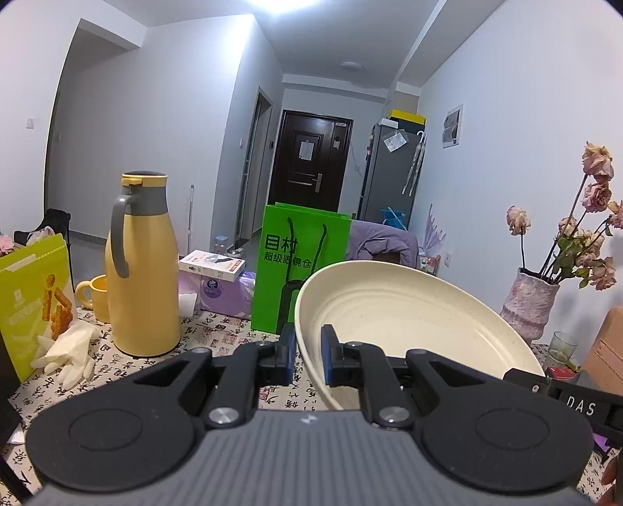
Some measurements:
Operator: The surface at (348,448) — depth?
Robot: Estimated at 4.9 centimetres.
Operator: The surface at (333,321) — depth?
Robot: Estimated at 19.5 centimetres.
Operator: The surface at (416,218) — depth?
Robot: Estimated at 288.4 centimetres.
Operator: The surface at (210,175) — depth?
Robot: Estimated at 269.9 centimetres.
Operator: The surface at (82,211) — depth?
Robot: Estimated at 287.8 centimetres.
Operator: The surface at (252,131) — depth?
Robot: Estimated at 355.4 centimetres.
